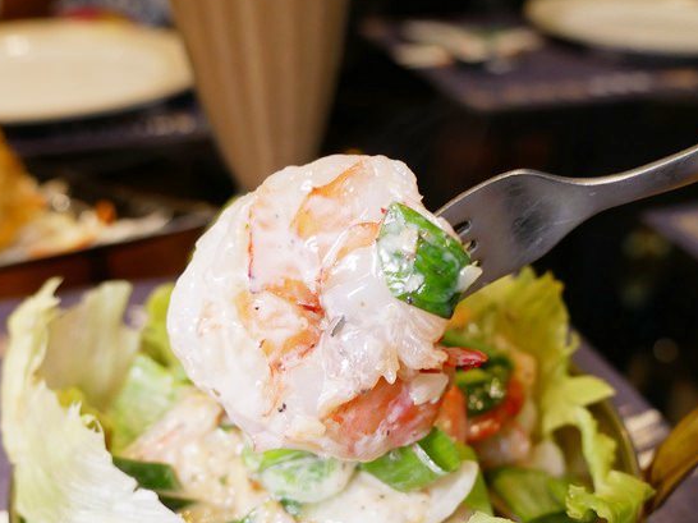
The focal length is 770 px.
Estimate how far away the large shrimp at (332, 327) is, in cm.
16.8
